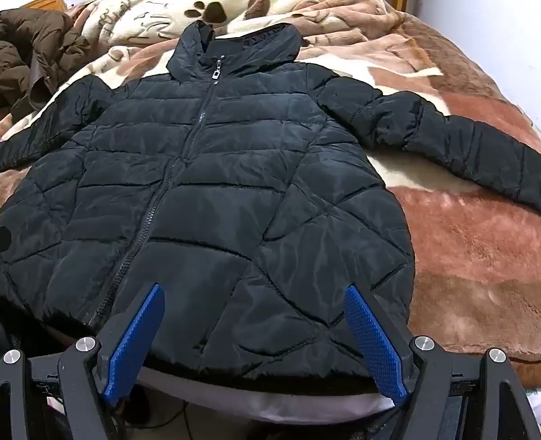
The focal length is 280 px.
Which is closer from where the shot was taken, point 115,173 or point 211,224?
point 211,224

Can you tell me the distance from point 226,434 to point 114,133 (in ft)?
2.12

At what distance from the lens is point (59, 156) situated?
1.077 ft

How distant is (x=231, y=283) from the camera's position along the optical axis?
0.735ft

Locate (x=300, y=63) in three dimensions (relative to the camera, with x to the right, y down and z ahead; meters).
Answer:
(0.062, -0.298, 0.480)

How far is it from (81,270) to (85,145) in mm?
241

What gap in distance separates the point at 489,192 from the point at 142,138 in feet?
1.68

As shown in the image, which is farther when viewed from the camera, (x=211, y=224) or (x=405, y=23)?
(x=405, y=23)

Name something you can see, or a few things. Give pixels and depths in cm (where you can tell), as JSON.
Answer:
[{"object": "brown coat", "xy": [21, 60]}, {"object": "bed", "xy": [496, 253]}, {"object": "plush blanket", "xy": [483, 235], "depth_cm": 27.3}]

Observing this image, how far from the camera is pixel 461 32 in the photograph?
4.246 ft

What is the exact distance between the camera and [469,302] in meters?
0.22

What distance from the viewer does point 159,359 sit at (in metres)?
0.18

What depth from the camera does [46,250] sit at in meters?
0.24

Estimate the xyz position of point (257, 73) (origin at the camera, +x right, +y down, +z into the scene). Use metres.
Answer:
(-0.021, -0.274, 0.476)

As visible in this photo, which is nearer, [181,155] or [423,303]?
[423,303]

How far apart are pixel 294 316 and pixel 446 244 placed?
0.652 ft

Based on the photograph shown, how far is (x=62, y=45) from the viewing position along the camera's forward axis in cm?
55.7

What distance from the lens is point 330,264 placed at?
22.6cm
